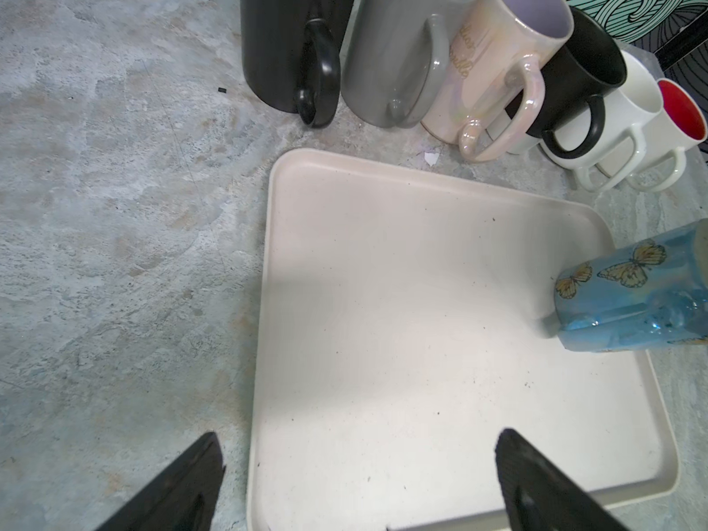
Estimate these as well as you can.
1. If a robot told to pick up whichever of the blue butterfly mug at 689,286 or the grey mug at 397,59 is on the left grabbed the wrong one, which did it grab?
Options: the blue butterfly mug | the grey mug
the blue butterfly mug
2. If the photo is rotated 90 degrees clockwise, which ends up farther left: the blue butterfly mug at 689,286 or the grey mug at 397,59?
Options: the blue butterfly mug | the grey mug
the blue butterfly mug
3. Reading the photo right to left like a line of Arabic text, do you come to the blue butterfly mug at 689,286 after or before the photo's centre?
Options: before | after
before
